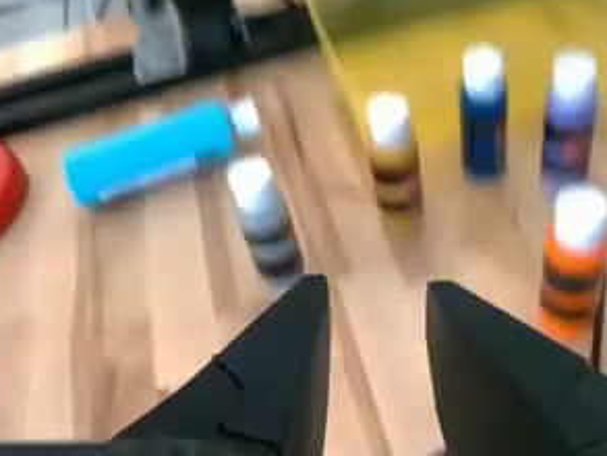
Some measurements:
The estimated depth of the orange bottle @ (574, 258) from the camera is 35.4 centimetres.
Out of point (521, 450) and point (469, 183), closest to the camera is point (521, 450).
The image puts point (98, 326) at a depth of 48.2 centimetres.
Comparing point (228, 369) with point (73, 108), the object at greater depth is point (73, 108).
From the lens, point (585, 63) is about 42.0 centimetres away.
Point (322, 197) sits 52.5 centimetres from the camera.
